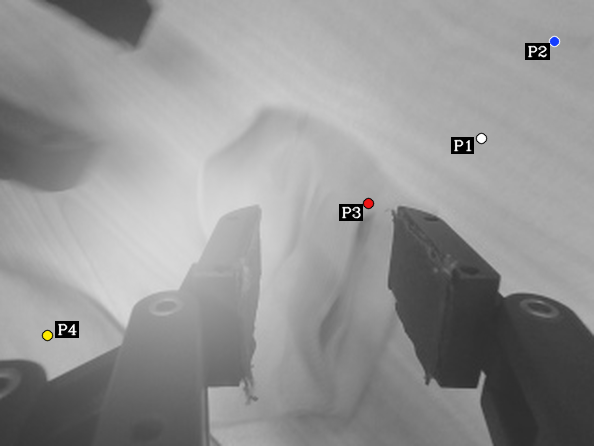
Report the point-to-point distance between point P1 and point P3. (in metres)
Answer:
It comes to 0.058 m.
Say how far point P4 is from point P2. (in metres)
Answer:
Straight line: 0.247 m.
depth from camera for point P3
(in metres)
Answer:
That's 0.164 m.
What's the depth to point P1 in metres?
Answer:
Point P1 sits about 0.174 m away.
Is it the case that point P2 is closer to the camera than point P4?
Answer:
No.
